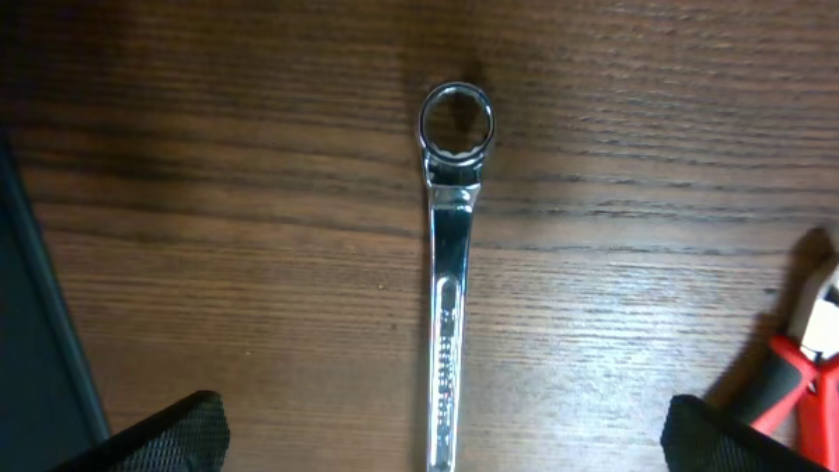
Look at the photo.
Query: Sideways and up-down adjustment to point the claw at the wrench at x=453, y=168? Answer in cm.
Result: right: 0.2, up: 4.3
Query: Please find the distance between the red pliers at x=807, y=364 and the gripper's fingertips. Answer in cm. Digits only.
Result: 11.3
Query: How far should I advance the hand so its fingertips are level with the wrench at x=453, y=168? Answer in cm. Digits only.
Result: 4.0
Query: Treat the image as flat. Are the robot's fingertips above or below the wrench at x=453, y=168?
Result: below
